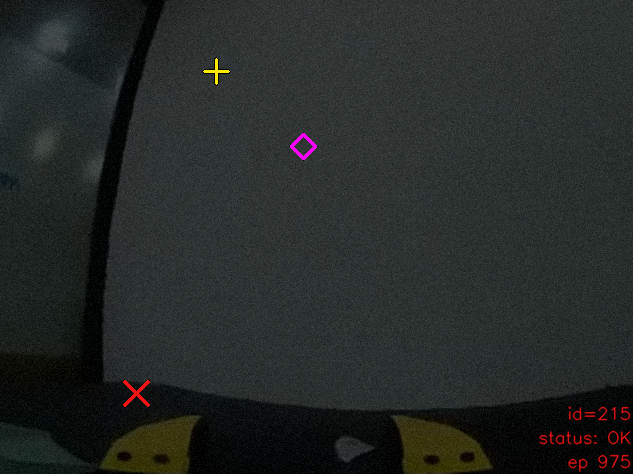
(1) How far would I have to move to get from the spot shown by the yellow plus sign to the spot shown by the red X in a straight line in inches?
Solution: 36.1 inches
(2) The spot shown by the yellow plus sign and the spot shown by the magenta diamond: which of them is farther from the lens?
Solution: the spot shown by the yellow plus sign
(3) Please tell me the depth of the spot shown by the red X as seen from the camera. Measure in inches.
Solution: 27.9 inches
